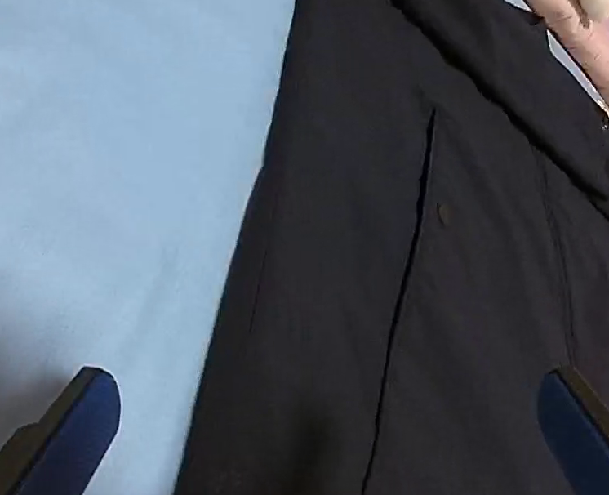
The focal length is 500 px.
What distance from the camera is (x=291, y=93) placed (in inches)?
10.27

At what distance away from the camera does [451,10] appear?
15.32 inches

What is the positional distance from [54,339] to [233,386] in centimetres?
6.8

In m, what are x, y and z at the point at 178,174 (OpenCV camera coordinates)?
(-0.054, -0.031, 0.207)

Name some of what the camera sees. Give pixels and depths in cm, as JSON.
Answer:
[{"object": "dark navy collared garment", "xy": [415, 284], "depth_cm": 25.4}, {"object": "light blue floral sheet", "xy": [23, 121], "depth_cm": 17.0}]

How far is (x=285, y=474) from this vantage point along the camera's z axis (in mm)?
177

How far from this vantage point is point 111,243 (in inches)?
6.99

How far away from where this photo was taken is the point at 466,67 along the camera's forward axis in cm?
39.3

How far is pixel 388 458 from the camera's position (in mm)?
204

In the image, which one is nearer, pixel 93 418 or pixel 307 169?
pixel 93 418

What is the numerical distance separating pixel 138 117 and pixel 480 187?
229 millimetres

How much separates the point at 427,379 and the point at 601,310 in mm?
249

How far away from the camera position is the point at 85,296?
16.5 centimetres

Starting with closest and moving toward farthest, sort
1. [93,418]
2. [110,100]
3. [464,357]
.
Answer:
1. [93,418]
2. [110,100]
3. [464,357]

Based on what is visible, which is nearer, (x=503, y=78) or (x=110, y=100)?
(x=110, y=100)

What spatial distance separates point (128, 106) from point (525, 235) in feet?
0.912

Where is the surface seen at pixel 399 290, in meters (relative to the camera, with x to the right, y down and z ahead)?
(0.048, 0.022, 0.249)

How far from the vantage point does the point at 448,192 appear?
30.3 cm
